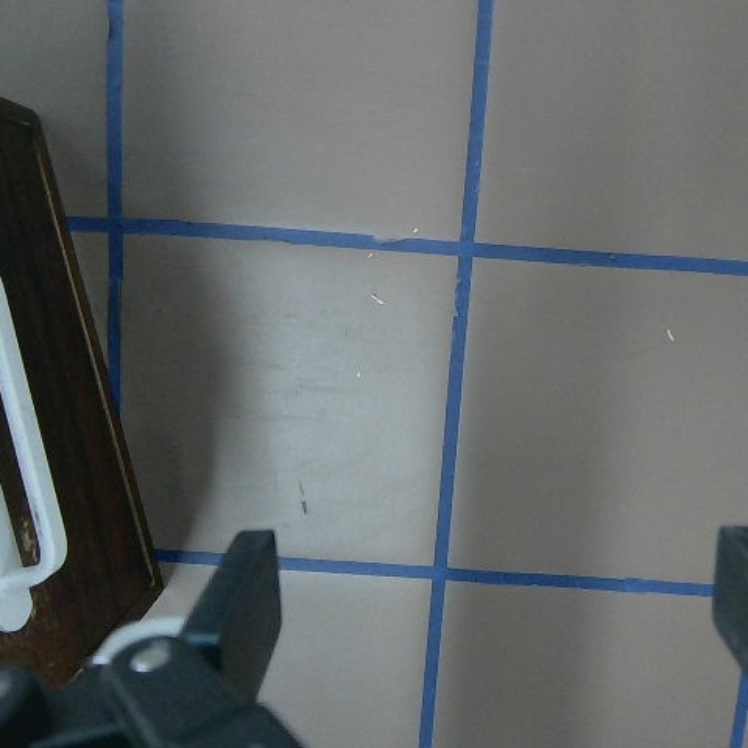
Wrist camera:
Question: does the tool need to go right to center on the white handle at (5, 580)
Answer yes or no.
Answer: no

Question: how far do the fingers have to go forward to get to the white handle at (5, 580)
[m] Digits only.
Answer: 0.168

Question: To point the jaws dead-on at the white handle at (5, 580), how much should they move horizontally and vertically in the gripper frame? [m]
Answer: left: 0.226; down: 0.099

